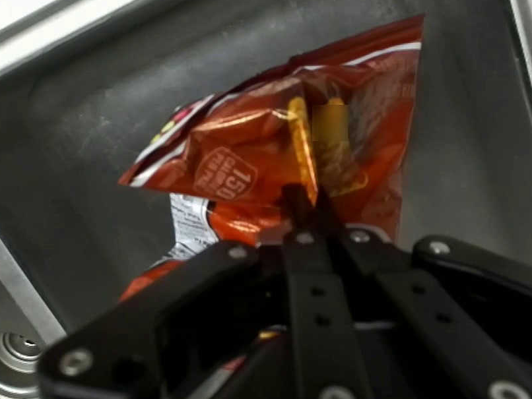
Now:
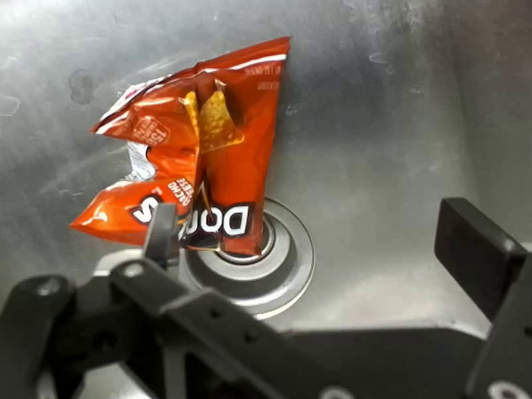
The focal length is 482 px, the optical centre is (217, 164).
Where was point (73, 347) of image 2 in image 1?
on the gripper
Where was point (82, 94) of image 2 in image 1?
hidden
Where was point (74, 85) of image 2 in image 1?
hidden
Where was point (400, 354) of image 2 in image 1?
on the gripper
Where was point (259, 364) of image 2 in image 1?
on the gripper
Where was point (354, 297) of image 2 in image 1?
hidden
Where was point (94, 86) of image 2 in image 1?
hidden
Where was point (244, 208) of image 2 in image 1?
hidden
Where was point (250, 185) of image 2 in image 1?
hidden
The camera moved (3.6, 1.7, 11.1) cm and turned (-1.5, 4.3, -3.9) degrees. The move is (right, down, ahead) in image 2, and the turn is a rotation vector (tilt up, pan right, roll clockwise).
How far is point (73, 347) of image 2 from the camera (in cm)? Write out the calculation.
In image 1: it moves with the camera, so can't triangulate
Depth ≈ 10.4 cm
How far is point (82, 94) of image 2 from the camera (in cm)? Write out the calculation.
In image 1: hidden, so can't triangulate
Depth ≈ 33.2 cm
